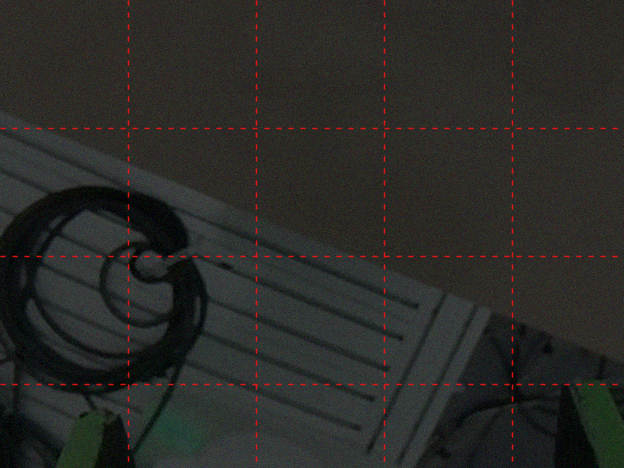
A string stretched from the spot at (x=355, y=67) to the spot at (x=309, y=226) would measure 9.9 centimeters.
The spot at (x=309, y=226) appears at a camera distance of 46.0 centimeters.
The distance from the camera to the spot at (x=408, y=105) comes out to 44.6 centimeters.
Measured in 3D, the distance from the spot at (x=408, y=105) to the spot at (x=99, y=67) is 18.6 centimeters.
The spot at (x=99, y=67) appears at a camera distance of 43.8 centimeters.
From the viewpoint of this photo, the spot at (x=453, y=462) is 148.8 centimeters away.
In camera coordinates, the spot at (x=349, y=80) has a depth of 44.2 centimeters.
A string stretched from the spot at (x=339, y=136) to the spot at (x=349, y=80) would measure 3.4 centimeters.
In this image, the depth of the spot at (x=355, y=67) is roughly 44.1 centimeters.
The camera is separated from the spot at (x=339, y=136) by 44.9 centimeters.
